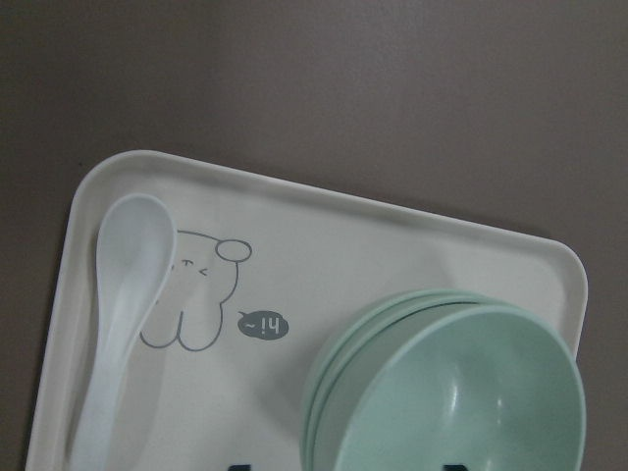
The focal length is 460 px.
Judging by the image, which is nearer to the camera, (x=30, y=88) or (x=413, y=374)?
(x=30, y=88)

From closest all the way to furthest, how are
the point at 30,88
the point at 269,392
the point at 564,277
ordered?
the point at 30,88 → the point at 269,392 → the point at 564,277

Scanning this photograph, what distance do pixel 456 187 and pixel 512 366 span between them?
111 millimetres

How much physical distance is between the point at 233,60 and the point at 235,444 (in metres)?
0.210

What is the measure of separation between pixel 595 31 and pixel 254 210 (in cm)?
25.7

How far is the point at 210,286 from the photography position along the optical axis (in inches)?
9.67

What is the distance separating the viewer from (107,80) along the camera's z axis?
0.752 ft

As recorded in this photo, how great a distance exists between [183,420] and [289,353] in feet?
0.218

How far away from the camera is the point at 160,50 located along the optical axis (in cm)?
23.5

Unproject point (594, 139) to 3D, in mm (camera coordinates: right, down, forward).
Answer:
(189, -66, 307)

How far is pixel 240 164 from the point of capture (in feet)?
0.815

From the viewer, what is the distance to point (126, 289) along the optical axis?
225mm

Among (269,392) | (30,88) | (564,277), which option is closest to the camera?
(30,88)

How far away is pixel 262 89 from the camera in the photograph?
24.9cm

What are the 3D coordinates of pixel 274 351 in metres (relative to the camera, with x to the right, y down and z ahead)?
(-0.023, 0.064, 0.257)

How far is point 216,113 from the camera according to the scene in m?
0.244

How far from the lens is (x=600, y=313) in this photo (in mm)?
316

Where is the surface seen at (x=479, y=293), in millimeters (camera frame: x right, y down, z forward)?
(104, 35, 288)

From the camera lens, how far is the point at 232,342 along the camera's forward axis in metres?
0.250

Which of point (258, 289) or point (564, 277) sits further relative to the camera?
point (564, 277)

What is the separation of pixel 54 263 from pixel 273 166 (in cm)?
12.2

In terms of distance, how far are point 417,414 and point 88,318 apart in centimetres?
18.7

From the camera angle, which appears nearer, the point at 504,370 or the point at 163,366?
the point at 163,366
